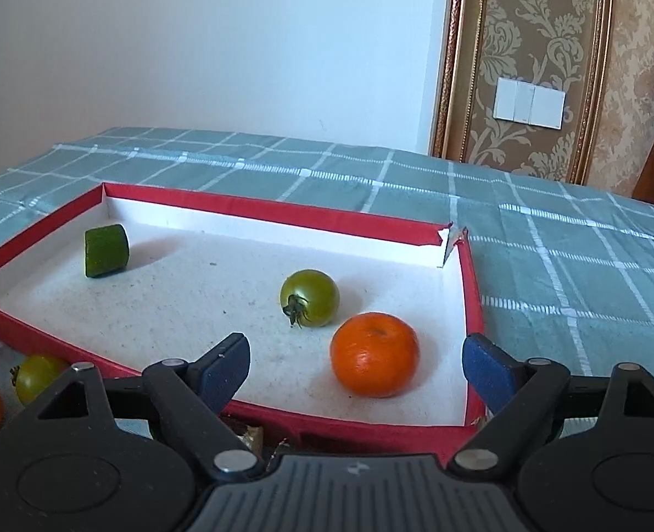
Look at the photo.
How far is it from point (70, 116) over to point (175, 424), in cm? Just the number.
103.9

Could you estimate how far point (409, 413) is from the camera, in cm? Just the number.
18.6

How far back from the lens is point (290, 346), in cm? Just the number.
22.6

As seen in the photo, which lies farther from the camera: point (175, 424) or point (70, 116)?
point (70, 116)

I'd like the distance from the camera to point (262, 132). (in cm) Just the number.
86.1

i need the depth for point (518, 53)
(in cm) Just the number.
69.1

